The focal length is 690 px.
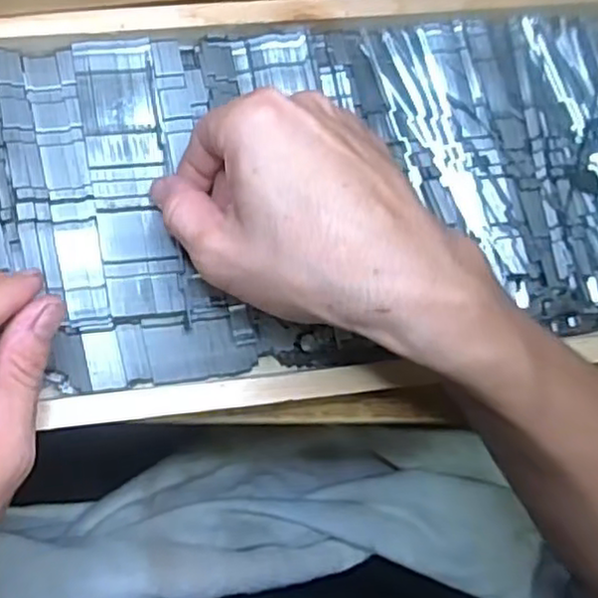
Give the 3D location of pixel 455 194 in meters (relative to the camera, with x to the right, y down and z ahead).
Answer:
(0.075, -0.055, 0.360)

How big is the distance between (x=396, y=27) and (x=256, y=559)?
0.36 meters

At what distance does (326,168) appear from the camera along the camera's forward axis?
25.1cm

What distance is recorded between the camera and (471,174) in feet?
1.20

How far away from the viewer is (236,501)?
517 millimetres

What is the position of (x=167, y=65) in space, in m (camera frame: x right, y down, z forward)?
(-0.066, -0.119, 0.331)

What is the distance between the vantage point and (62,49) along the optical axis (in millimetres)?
319

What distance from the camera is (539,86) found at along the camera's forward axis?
0.38 meters

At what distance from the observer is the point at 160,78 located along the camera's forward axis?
33.0cm

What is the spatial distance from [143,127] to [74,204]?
5.2 centimetres

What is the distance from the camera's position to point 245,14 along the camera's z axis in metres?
0.33

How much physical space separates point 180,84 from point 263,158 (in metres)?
0.11

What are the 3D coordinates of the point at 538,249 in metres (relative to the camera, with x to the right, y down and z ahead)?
(0.115, -0.028, 0.370)

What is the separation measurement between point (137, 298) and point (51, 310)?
62mm

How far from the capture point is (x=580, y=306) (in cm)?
38.6

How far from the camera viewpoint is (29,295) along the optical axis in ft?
0.84

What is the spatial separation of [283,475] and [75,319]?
0.954 ft
